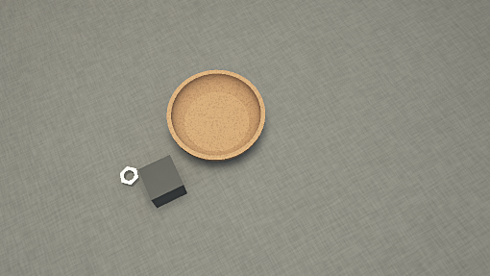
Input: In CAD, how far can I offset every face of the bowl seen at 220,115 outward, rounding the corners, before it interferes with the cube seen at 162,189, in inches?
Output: 0.5
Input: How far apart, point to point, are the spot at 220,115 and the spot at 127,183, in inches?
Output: 4.4
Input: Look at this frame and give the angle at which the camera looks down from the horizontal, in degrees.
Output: 69
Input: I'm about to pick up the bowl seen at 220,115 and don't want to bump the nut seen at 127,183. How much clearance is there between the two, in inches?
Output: 1.8
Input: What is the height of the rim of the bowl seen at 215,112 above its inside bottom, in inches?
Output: 0.8
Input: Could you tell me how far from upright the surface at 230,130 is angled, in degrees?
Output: 90
